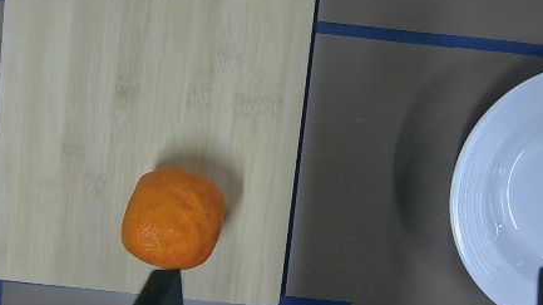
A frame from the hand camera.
(1) Would tapping the orange at (173, 219) from the right move it closer to the middle of the image?
Solution: No
(2) Swiping the orange at (173, 219) away from the gripper: left or right, from the camera's view?
Solution: Left
